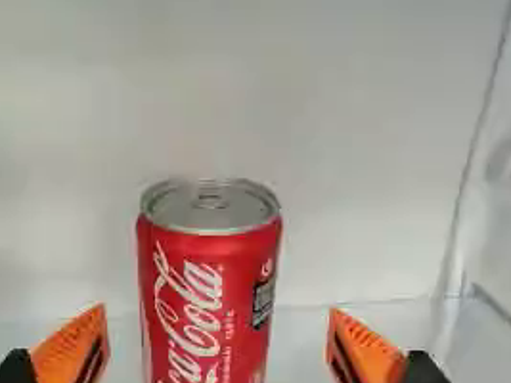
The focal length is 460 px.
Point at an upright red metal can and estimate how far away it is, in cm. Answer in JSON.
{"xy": [207, 309], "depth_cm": 16.9}
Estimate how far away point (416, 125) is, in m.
0.271
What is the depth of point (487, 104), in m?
0.270
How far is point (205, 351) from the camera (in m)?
0.178
